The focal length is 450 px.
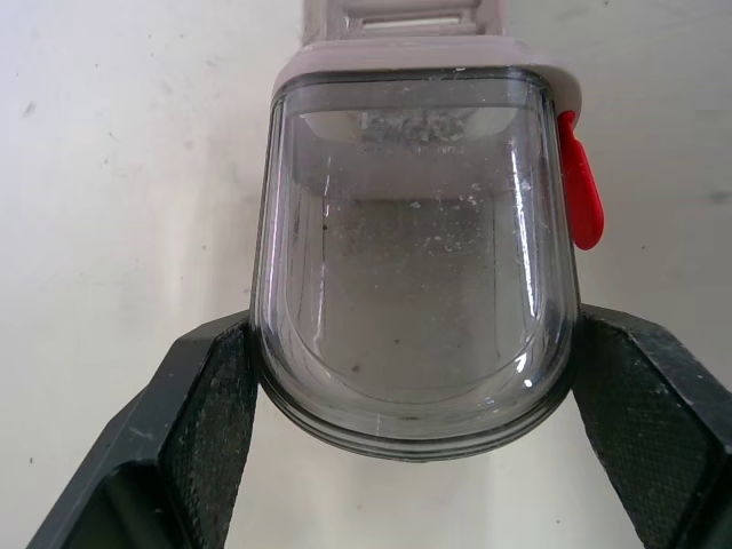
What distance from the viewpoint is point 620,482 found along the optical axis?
7.6cm

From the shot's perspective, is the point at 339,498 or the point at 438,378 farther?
the point at 339,498

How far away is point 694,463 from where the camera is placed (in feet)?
0.194

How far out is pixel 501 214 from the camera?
0.092 meters

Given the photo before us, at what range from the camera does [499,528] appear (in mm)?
114

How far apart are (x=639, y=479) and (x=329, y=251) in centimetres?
6.8

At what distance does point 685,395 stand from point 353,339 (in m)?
0.054

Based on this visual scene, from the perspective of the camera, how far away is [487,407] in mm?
83

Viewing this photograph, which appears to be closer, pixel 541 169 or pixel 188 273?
pixel 541 169

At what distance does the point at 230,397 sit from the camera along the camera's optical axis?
7.9 centimetres

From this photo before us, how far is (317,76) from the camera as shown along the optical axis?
0.323 ft

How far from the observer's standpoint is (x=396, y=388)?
0.085m

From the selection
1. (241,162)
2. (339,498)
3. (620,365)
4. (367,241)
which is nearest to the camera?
(620,365)

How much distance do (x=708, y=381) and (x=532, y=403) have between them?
2.9cm

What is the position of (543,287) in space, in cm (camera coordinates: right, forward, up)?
(3.4, 8.6, -0.2)

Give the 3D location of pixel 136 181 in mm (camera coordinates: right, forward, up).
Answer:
(-79, 151, 32)

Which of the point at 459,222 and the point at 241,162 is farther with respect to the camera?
the point at 241,162

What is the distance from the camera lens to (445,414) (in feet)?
0.274

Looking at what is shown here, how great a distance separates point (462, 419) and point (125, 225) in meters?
0.126

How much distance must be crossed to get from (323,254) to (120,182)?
99 mm

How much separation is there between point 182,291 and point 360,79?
8.6 cm

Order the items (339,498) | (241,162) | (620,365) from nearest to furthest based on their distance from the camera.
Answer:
(620,365), (339,498), (241,162)

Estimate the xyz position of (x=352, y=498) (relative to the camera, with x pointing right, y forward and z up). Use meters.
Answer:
(-0.004, 0.119, -0.059)
